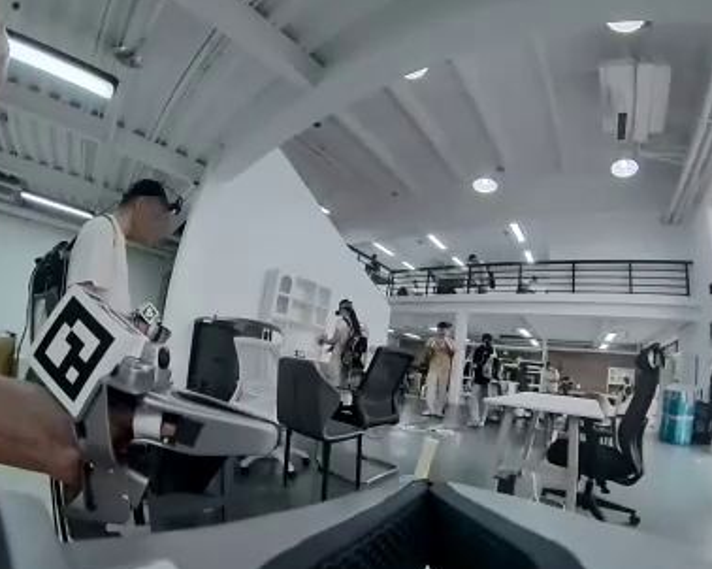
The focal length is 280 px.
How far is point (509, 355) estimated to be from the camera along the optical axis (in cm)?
496.2

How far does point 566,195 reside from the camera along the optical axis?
178.03 inches

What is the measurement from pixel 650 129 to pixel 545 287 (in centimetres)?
343.4

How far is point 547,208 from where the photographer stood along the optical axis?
4.775 metres

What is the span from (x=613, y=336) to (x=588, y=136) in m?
3.833

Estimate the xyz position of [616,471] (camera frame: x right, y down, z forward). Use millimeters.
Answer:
(1304, 919, 844)

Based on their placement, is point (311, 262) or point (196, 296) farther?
point (311, 262)

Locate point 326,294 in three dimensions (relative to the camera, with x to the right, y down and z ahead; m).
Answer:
(-0.439, 0.150, 4.385)

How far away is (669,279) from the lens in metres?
3.156

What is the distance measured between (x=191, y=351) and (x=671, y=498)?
13.557 feet

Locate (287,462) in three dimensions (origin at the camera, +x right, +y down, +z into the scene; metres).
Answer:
(-0.476, 1.065, 1.569)

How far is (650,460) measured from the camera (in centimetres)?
154.7

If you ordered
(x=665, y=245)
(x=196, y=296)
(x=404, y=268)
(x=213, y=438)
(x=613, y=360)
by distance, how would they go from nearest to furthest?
(x=213, y=438), (x=196, y=296), (x=665, y=245), (x=613, y=360), (x=404, y=268)

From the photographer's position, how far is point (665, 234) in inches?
133.44

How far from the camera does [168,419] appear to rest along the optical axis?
17.5cm

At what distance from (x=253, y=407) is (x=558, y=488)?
6.989 ft

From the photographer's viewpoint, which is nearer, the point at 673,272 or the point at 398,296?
the point at 673,272

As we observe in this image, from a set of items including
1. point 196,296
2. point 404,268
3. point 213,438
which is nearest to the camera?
point 213,438

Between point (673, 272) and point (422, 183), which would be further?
point (422, 183)

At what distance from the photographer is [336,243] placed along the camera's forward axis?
468.8 centimetres

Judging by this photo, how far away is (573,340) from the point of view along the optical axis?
474.2 cm

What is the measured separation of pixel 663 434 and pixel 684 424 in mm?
370

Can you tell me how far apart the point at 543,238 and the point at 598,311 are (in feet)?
6.207
